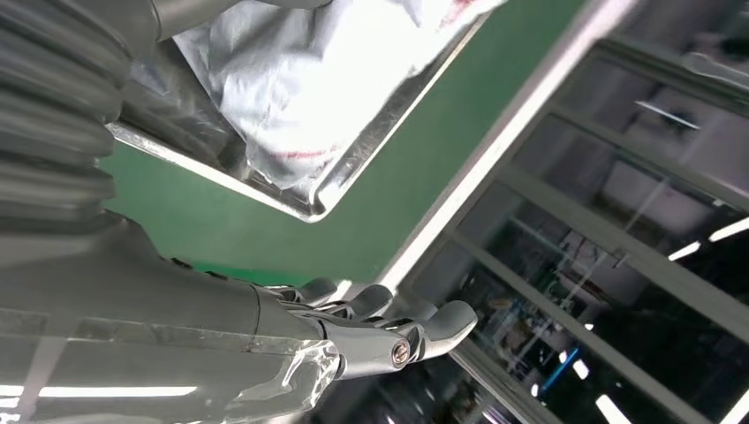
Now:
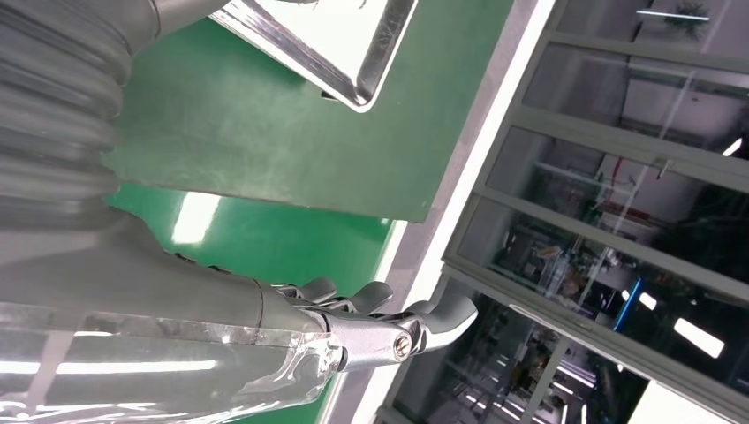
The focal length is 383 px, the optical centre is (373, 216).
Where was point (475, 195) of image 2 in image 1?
[445, 234]
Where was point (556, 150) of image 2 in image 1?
[532, 209]
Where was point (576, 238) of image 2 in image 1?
[528, 298]
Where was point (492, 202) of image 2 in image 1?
[457, 246]
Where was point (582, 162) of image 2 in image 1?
[554, 226]
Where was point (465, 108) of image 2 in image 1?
[439, 187]
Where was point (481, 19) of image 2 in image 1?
[472, 114]
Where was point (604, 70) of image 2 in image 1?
[594, 148]
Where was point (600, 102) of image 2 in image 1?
[582, 177]
